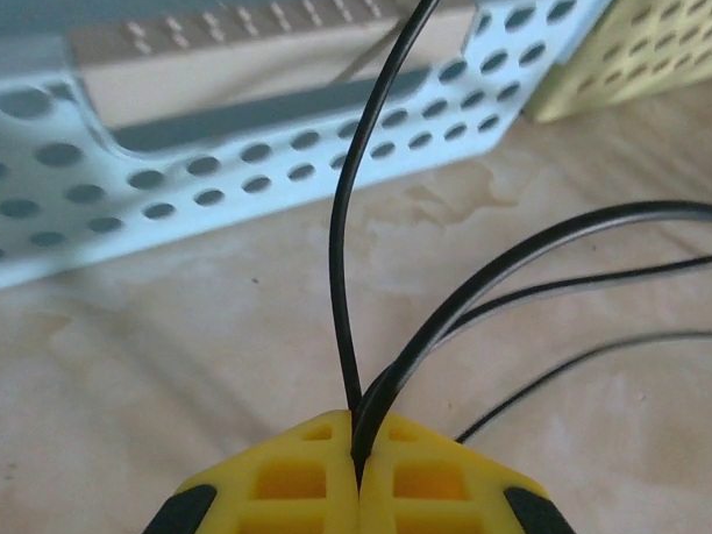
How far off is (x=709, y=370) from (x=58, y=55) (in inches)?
8.18

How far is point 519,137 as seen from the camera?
0.661ft

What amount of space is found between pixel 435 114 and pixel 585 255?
0.083 metres

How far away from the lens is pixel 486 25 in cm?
11.7

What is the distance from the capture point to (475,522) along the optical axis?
5.9 cm

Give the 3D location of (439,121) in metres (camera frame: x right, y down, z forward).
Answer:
(0.028, -0.048, 0.152)

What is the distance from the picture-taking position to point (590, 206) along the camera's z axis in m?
0.189

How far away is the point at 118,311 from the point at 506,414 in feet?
0.410

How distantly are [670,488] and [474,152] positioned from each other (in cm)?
13.3

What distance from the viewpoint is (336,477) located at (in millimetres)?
67

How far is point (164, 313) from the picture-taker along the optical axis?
14.2 centimetres

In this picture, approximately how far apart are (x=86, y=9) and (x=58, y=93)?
14.7cm

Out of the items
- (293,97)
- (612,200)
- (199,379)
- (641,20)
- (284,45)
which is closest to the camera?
(284,45)

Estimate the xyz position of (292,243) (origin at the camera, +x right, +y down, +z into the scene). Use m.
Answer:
(-0.022, -0.008, 0.160)

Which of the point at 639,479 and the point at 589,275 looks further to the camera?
the point at 589,275

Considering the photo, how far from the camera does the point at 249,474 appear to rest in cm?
6.8

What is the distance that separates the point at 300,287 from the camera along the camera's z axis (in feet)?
0.502

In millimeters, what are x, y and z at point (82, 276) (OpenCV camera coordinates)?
(-86, 3, 143)

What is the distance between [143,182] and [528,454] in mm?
135

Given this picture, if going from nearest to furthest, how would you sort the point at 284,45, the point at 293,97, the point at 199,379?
the point at 284,45 → the point at 293,97 → the point at 199,379

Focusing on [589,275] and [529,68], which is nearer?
[529,68]

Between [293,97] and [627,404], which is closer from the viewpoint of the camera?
[293,97]

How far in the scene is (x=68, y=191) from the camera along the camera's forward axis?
108 millimetres
